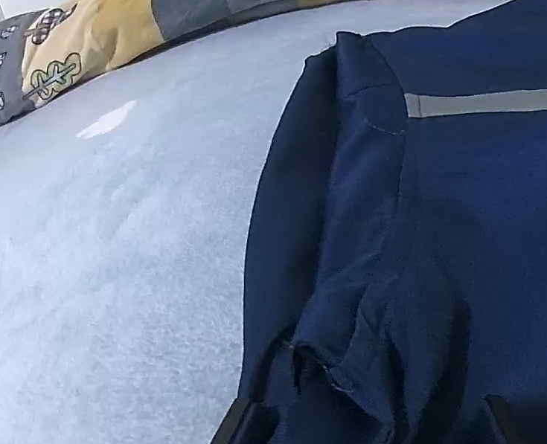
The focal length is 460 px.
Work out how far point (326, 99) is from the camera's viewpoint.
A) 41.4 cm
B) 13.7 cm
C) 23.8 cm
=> C
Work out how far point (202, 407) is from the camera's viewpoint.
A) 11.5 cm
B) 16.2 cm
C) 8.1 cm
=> B
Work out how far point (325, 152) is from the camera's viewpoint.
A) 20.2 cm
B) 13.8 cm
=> A
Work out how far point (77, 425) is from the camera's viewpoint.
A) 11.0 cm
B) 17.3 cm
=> B
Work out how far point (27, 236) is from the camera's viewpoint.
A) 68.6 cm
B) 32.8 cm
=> B
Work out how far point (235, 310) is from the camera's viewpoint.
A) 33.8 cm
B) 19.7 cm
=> B
